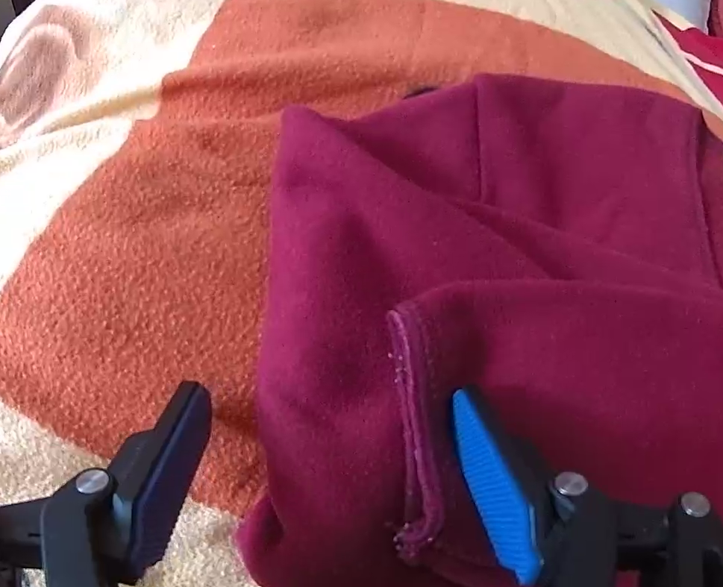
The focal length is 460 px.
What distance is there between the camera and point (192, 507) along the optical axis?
0.376 ft

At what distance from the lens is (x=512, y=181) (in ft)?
0.505

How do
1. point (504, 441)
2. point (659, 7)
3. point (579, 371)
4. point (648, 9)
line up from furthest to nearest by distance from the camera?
point (659, 7)
point (648, 9)
point (579, 371)
point (504, 441)

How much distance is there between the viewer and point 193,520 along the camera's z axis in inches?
4.45

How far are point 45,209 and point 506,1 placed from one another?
0.794ft

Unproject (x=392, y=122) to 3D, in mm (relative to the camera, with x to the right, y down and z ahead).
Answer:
(12, -63, 160)

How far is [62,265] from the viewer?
127 mm

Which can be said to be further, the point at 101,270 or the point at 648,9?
the point at 648,9

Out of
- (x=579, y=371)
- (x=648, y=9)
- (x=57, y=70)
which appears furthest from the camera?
(x=648, y=9)

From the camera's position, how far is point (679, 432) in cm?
11.9

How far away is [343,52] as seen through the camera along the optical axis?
17.0 cm

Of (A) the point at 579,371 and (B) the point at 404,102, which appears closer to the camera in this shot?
(A) the point at 579,371

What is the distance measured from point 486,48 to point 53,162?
0.643 ft

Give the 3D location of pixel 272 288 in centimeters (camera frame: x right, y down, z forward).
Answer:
(-2.5, -0.1, 12.7)

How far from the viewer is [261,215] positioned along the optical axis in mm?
156

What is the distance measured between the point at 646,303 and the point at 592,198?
4.9cm

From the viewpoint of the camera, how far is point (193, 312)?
0.133 m

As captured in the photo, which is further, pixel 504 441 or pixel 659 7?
pixel 659 7

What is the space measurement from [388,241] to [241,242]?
2.00 inches

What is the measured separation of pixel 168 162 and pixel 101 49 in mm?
98

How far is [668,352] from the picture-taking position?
12.8 centimetres

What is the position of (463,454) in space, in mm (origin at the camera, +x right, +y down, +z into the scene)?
(25, 38, 102)
